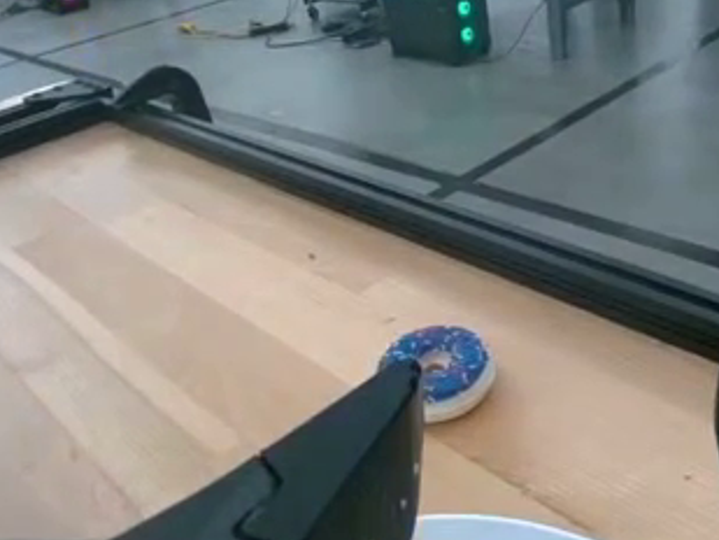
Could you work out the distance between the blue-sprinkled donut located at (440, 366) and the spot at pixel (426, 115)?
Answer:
2800 millimetres
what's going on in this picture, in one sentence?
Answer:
a black gripper finger reaches over a wooden tabletop with a blue sprinkled donut on it, with a black rail along the table's edge and a grey floor beyond.
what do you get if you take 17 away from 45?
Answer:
28
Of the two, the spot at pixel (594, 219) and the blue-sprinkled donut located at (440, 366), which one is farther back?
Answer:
the spot at pixel (594, 219)
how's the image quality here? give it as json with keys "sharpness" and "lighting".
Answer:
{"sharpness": "a bit soft", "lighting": "bright and fairly even"}
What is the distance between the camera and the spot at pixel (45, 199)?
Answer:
603 millimetres
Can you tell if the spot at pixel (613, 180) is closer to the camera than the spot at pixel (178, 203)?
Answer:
no
